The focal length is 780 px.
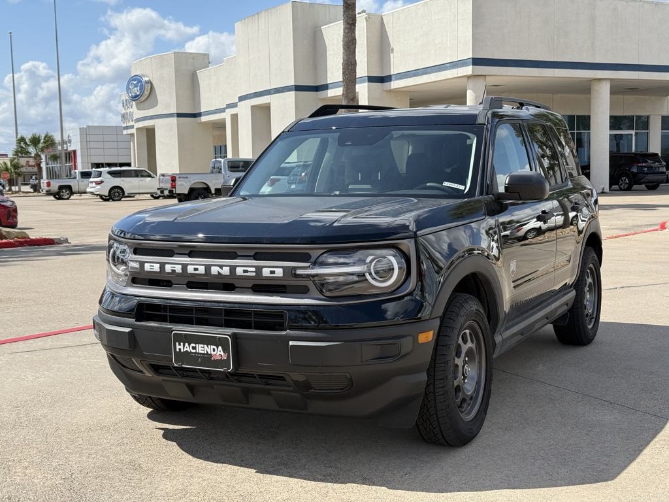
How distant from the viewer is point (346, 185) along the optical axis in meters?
5.09

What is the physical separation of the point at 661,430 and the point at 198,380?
2.74 metres

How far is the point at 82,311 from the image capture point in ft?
27.9

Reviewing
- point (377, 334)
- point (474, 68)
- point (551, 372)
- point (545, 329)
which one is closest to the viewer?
point (377, 334)

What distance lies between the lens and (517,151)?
5578 mm

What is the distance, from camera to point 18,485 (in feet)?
12.7

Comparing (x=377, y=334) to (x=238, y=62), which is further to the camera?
(x=238, y=62)

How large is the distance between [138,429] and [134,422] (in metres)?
0.14

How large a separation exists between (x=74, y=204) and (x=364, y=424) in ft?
127

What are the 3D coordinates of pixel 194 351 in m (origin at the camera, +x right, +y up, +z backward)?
(-0.69, -0.50, -3.84)

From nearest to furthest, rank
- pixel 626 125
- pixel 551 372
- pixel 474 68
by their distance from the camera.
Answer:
pixel 551 372, pixel 474 68, pixel 626 125

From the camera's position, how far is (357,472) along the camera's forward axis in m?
3.99

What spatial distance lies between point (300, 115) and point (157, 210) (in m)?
34.0

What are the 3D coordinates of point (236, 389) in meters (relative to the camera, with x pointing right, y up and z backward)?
(-0.48, -0.69, -3.86)

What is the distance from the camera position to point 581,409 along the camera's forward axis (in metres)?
4.98

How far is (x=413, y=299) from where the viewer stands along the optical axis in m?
3.74

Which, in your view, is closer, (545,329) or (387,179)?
(387,179)

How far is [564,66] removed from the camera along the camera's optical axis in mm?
31250

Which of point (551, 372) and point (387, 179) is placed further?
point (551, 372)

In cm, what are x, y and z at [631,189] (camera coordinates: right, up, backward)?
(1322, 272, -3466)

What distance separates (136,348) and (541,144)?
11.9 feet

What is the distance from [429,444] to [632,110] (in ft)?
136

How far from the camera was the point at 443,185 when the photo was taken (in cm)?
484
